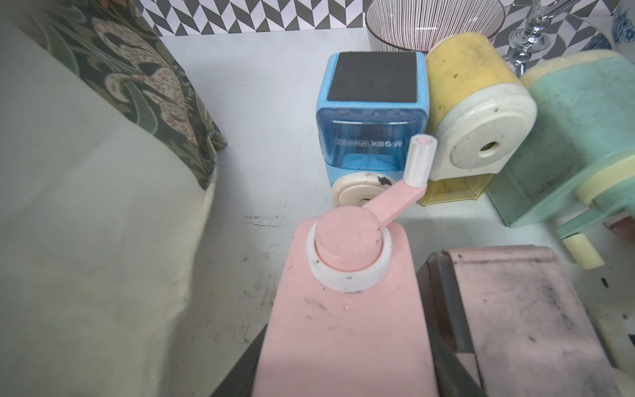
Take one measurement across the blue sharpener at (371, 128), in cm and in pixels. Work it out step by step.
Physical size ≈ 5.6 cm
Edge pixels: (318, 128), (425, 128)
Size in pixels = 425 - 318 = 107 px
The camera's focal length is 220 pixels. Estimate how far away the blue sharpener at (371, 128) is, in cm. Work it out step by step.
Depth = focal length * physical size / size in pixels = 220 * 5.6 / 107 = 11.5 cm
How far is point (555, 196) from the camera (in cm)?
12.9
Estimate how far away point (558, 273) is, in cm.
9.4
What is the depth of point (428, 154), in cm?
8.6
